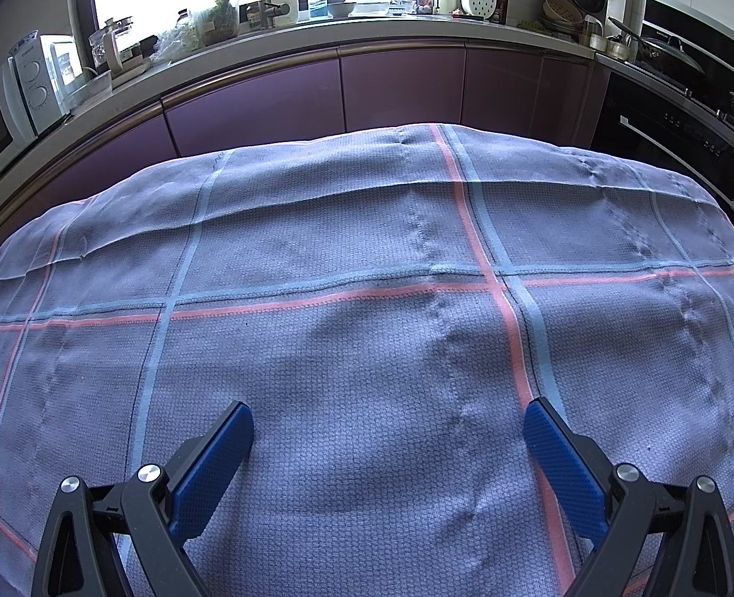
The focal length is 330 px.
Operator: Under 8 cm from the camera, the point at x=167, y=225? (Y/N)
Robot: N.
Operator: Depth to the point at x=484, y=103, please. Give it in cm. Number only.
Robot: 76.1
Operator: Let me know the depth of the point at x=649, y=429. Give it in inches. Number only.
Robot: 3.6
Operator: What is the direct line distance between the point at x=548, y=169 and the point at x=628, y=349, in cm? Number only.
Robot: 13.5
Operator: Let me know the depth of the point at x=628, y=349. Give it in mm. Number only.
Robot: 115
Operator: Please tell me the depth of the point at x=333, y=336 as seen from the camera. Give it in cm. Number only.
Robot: 13.3
